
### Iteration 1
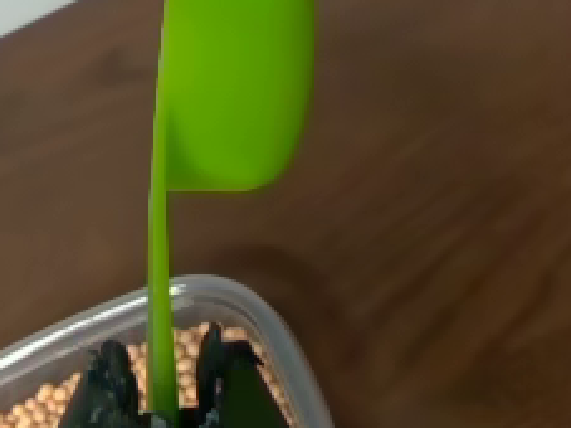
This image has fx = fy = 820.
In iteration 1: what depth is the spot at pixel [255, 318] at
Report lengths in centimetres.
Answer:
roughly 33.0cm
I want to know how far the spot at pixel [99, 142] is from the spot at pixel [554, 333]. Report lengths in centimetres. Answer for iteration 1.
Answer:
roughly 26.9cm

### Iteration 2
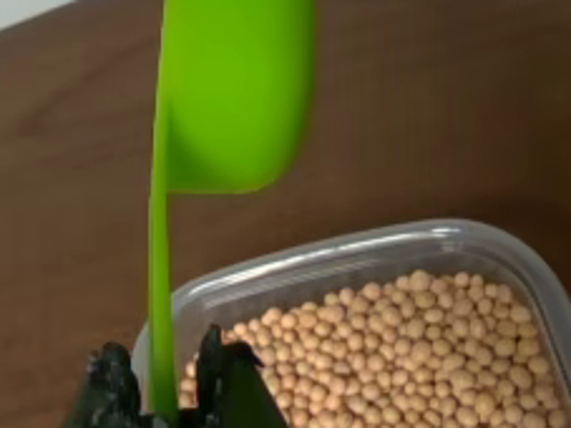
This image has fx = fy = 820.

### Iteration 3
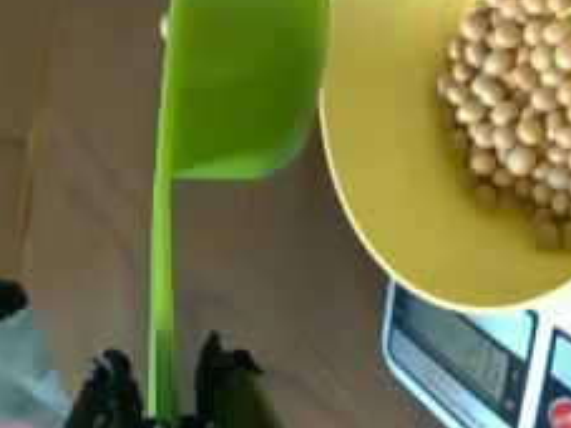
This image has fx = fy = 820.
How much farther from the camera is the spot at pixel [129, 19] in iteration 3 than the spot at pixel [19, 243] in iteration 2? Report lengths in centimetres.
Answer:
20.0cm

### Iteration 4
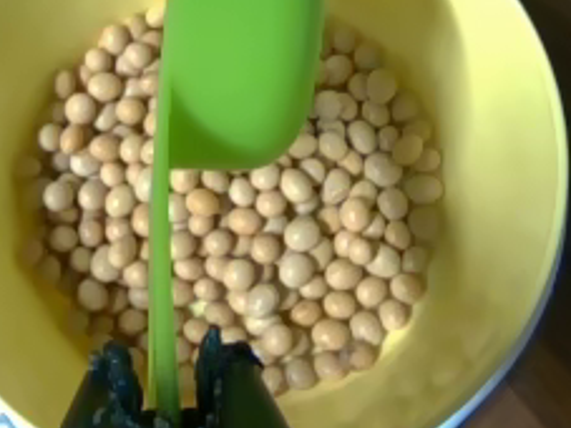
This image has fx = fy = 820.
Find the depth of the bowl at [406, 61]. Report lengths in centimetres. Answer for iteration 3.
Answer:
roughly 25.1cm
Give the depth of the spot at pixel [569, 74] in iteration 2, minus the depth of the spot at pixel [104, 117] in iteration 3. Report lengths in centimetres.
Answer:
-30.8cm

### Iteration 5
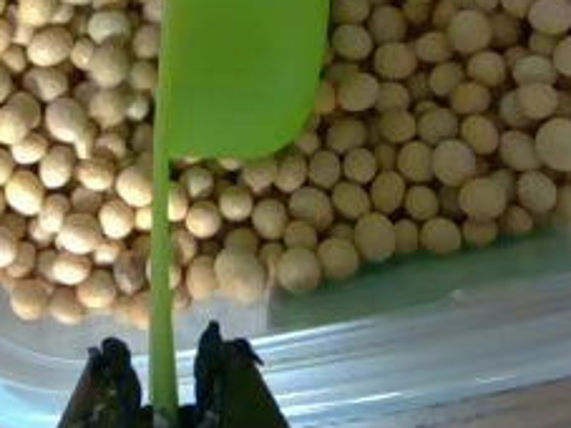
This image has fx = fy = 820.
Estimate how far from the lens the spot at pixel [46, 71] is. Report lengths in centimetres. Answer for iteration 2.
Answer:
roughly 54.0cm
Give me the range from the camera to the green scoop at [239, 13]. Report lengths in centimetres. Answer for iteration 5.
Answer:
roughly 11.9cm
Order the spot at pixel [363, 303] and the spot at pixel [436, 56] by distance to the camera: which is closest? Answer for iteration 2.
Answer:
the spot at pixel [363, 303]
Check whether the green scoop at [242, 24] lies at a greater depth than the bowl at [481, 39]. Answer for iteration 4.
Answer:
no
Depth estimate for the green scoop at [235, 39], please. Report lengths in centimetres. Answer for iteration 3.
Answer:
roughly 11.7cm
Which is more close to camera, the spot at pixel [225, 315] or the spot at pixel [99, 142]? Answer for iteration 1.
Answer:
the spot at pixel [225, 315]
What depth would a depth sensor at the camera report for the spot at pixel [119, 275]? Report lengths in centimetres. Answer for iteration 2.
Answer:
roughly 43.7cm
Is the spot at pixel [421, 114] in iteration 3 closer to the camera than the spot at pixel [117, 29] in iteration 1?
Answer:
yes
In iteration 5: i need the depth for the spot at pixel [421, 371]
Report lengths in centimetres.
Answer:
roughly 12.1cm
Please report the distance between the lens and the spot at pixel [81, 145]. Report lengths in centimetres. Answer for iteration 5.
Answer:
roughly 13.6cm
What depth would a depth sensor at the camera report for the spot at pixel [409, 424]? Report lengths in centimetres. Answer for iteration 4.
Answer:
roughly 13.9cm
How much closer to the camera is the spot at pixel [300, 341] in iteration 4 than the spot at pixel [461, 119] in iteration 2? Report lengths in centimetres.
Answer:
25.0cm
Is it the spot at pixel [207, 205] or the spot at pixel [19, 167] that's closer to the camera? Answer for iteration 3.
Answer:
the spot at pixel [207, 205]
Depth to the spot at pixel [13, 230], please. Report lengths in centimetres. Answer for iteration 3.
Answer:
roughly 101.0cm
